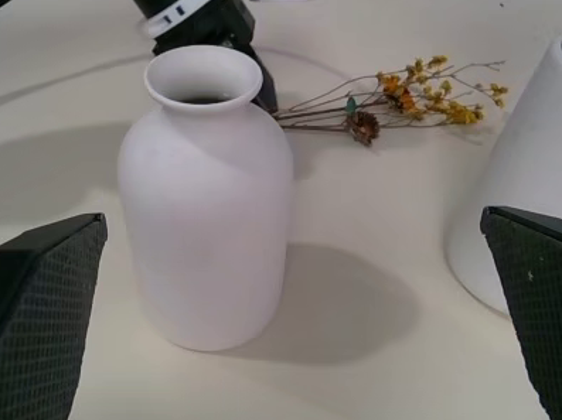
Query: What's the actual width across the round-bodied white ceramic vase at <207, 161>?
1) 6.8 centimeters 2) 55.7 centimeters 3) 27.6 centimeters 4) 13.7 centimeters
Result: 1
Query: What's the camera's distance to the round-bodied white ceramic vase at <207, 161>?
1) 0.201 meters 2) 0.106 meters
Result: 1
